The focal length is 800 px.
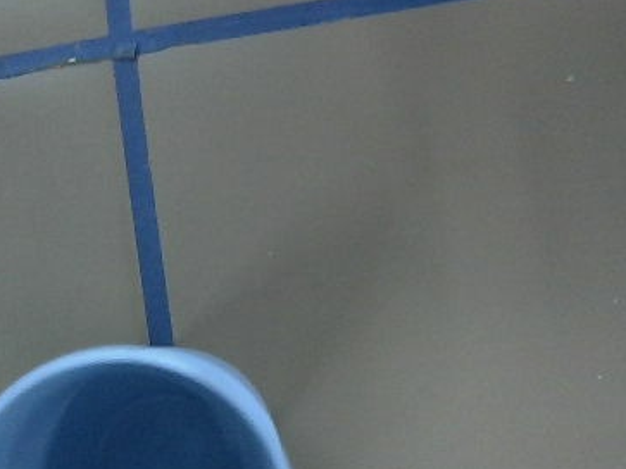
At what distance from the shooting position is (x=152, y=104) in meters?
0.330

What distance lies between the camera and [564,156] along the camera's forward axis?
0.331 meters

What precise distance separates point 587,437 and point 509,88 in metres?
0.142

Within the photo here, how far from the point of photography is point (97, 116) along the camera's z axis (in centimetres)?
32.9

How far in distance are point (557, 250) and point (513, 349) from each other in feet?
0.141

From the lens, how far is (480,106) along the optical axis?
13.07 inches

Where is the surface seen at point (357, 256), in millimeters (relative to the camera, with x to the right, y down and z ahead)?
(18, 9, 327)

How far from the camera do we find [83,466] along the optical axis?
0.974ft

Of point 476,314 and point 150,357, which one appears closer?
point 150,357

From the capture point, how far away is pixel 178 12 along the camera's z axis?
1.090 ft

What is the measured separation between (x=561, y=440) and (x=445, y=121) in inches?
5.33

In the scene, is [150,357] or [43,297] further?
[43,297]

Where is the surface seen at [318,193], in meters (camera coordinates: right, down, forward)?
(0.002, -0.016, 0.329)

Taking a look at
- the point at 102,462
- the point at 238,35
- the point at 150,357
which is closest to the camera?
the point at 150,357

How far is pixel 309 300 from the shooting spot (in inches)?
12.83

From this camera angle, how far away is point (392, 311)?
12.84 inches

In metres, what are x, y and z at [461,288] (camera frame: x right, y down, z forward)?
(0.059, 0.022, 0.327)

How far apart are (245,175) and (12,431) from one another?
0.476ft

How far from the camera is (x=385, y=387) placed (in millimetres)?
324

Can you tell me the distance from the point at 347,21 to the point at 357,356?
13.5 centimetres

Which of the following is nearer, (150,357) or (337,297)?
(150,357)

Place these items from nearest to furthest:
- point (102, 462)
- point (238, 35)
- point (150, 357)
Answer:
point (150, 357), point (102, 462), point (238, 35)

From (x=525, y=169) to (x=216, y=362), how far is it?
0.478 feet
